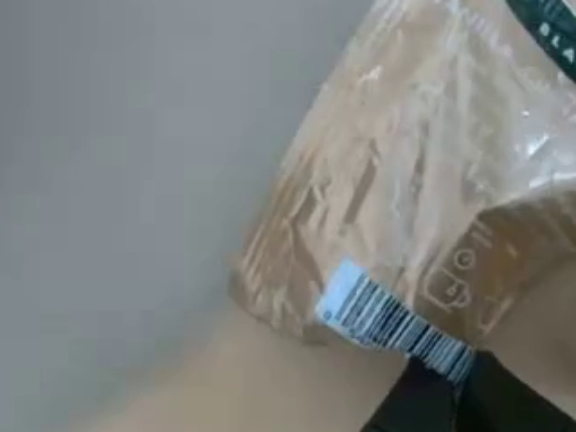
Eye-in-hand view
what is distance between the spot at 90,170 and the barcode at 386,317 ~59 millimeters
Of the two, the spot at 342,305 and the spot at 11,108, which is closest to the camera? The spot at 342,305
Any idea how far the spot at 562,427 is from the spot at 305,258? ~44 millimeters
